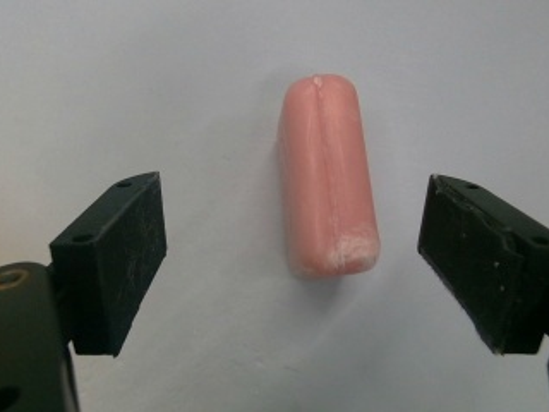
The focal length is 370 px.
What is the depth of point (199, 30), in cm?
20.7
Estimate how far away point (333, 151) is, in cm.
13.6
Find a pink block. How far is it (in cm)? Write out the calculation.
Pixel: (333, 242)
Opposite edges: (318, 77), (336, 275)
Span in pixels = √((336 − 318)² + (275 − 77)²) = 199 px
Actual span ≈ 7.5 cm
Distance = focal length × actual span / span in pixels = 370 × 7.5 / 199 = 13.9 cm
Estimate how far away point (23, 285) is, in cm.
6.8
